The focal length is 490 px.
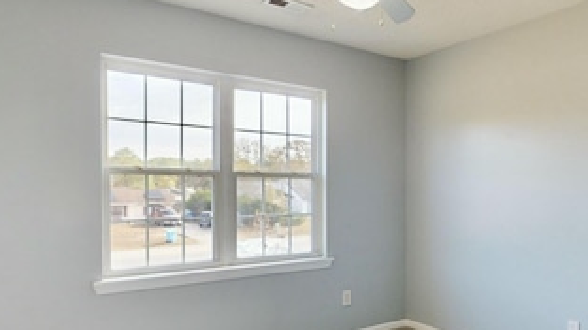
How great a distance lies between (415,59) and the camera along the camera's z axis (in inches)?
169

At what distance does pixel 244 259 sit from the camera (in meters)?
3.57

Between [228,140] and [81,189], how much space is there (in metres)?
1.01

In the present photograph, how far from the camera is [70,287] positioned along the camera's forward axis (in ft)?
9.56

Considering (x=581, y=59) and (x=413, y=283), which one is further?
(x=413, y=283)

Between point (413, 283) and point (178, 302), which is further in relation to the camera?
point (413, 283)

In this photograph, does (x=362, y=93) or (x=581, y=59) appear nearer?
(x=581, y=59)

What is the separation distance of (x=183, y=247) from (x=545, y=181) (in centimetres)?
250

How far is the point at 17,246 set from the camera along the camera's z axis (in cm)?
280

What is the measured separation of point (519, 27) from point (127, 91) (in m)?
2.69

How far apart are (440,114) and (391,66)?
633 millimetres

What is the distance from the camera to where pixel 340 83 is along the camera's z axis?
13.1 feet

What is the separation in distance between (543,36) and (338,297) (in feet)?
8.08

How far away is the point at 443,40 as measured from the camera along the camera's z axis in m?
3.80

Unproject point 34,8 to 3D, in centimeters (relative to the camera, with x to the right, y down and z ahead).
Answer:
(-138, -84, 292)

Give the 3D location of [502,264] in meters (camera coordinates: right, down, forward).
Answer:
(1.56, 0.74, 3.41)

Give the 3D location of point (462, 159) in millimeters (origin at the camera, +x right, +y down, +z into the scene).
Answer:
(1366, -42, 3775)

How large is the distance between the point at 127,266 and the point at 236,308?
2.59 feet

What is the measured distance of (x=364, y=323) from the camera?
13.2 ft

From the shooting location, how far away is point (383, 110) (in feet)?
13.8

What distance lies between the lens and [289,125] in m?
3.88
